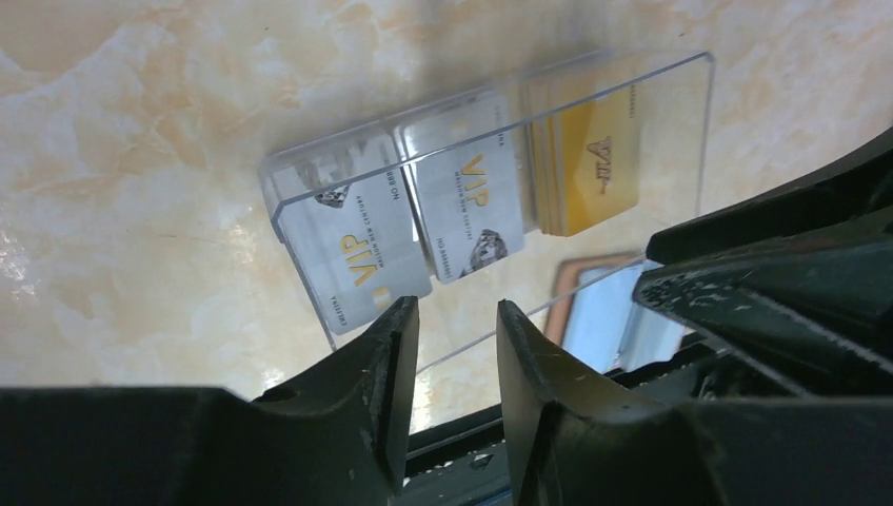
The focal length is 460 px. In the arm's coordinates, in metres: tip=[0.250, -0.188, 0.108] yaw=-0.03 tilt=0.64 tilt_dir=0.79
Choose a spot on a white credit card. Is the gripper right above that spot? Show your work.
White credit card: at (349, 227)
Spot straight below the gripper: (379, 236)
Error right in the picture: about -0.014 m
Error up in the picture: about 0.008 m
Picture right, in the arm's axes = (cos(yaw), sin(yaw)) = (cos(-0.03), sin(-0.03)) = (1.000, -0.030)
Picture up, in the arm's axes = (-sin(yaw), cos(yaw)) = (0.030, 1.000)
Move = error right * picture right + error up * picture up = -0.014 * (1.000, -0.030) + 0.008 * (0.030, 1.000) = (-0.014, 0.008) m
Goal = tip + move = (0.250, -0.188) + (-0.014, 0.008) = (0.236, -0.180) m
Length of the move = sqrt((-0.014)^2 + 0.008^2) = 0.016 m
Lined up (within 0.02 m)? 0.016 < 0.02, so yes
